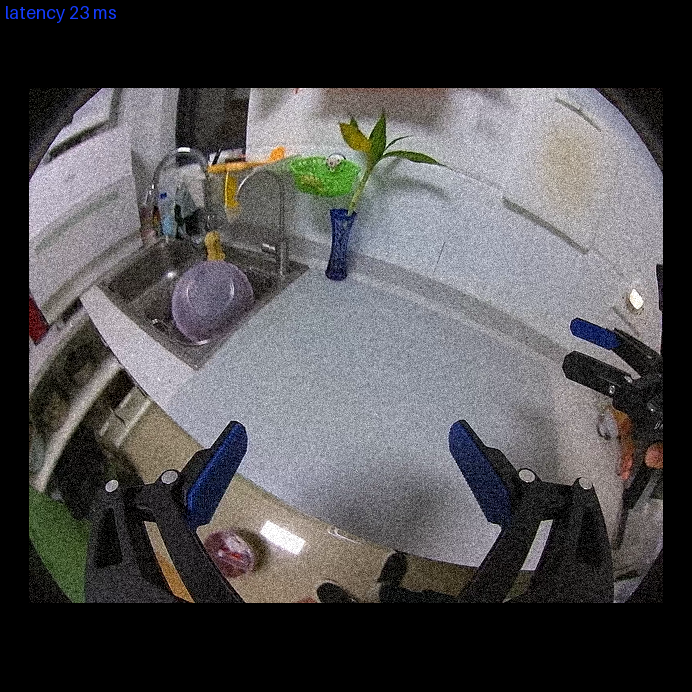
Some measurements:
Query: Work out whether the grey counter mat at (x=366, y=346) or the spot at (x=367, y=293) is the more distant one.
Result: spot at (x=367, y=293)
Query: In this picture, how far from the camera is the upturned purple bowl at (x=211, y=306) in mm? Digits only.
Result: 448
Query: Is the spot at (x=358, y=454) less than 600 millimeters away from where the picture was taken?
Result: yes
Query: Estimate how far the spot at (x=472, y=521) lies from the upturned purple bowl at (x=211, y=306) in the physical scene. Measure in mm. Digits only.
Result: 612
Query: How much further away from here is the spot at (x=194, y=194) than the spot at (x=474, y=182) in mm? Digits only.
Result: 158
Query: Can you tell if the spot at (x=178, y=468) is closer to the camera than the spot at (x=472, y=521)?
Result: no
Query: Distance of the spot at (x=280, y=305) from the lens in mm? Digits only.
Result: 505
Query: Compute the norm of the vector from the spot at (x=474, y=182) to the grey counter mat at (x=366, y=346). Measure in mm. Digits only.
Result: 421
